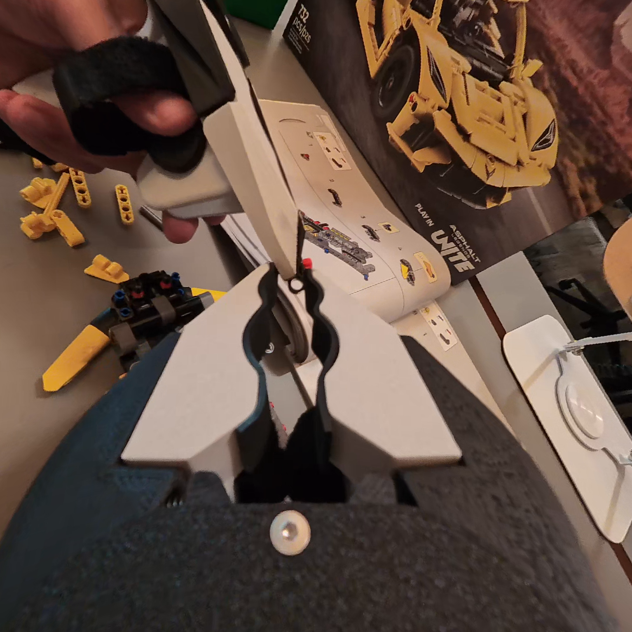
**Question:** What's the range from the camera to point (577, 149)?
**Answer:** approximately 27.8 centimetres

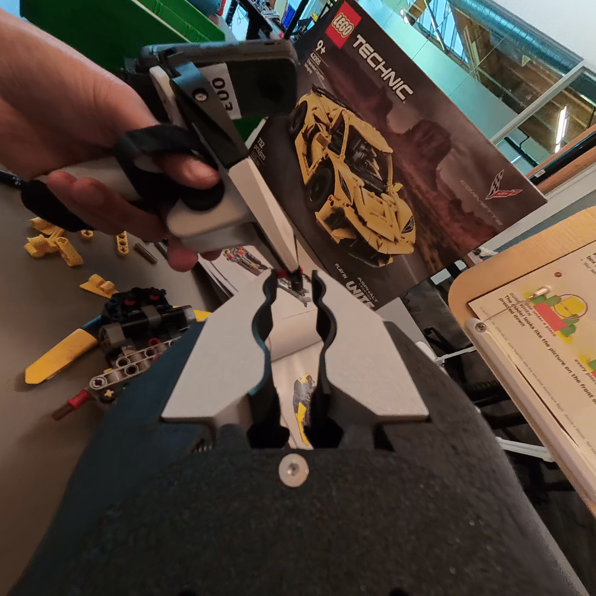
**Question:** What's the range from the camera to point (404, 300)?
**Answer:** approximately 270.9 centimetres

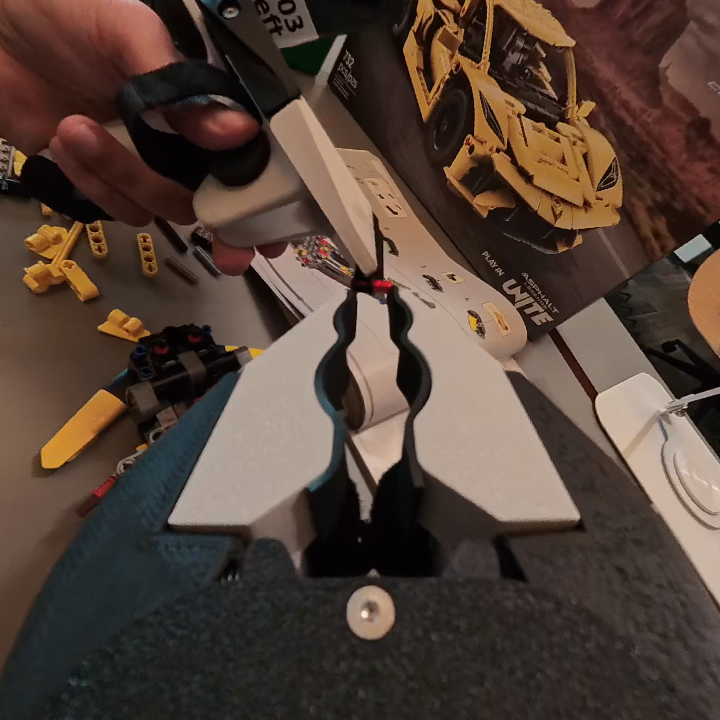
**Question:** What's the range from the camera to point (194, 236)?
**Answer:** approximately 26.8 centimetres

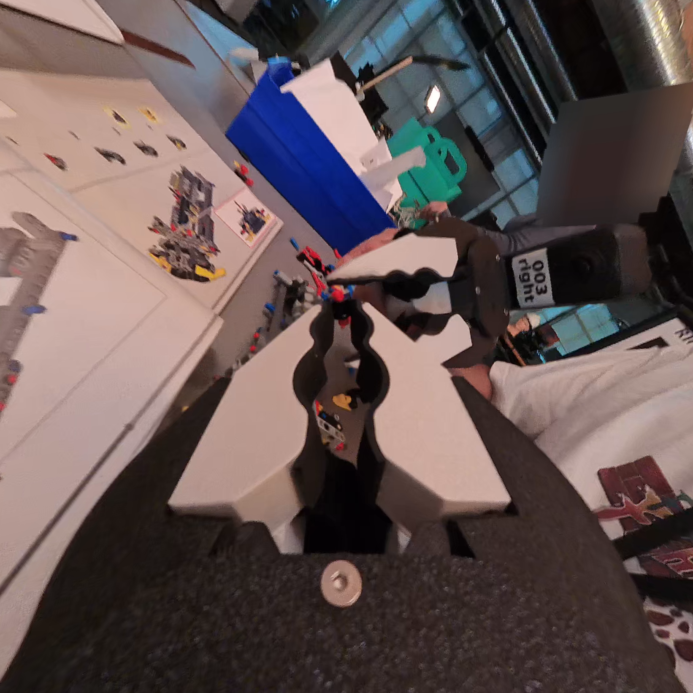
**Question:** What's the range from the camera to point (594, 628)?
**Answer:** approximately 4.9 centimetres

